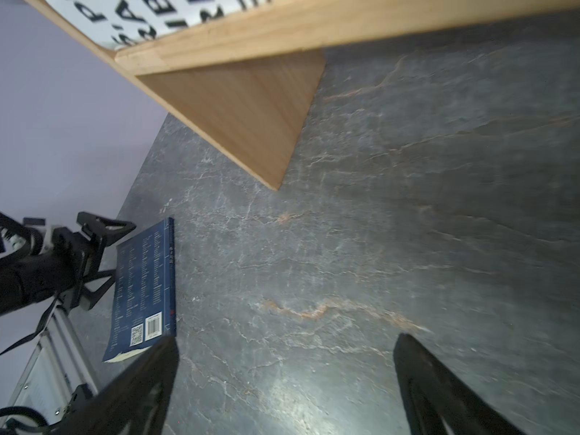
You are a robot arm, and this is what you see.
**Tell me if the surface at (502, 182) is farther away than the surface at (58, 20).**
Yes.

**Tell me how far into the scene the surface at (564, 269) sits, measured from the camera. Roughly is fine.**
The surface at (564, 269) is at a depth of 0.19 m.

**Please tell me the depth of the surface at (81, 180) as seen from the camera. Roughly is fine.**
The surface at (81, 180) is at a depth of 0.49 m.

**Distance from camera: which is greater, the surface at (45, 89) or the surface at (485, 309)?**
For the surface at (45, 89) versus the surface at (485, 309), the deeper object is the surface at (45, 89).

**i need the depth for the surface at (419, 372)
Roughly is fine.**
The estimated depth of the surface at (419, 372) from the camera is 0.08 m.

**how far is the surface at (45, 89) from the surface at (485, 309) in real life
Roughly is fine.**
Taking depth into account, the surface at (485, 309) and the surface at (45, 89) are 0.70 m apart.

